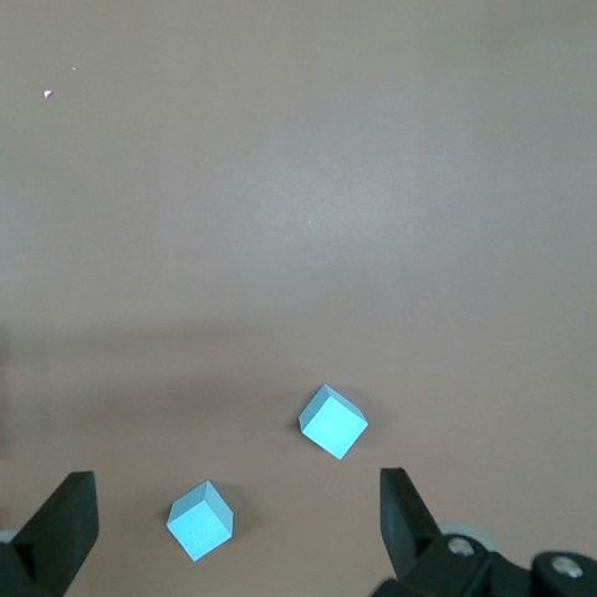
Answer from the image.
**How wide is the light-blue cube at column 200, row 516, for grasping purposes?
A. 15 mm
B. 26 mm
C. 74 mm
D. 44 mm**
C.

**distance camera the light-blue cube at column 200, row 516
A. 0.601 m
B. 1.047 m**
A.

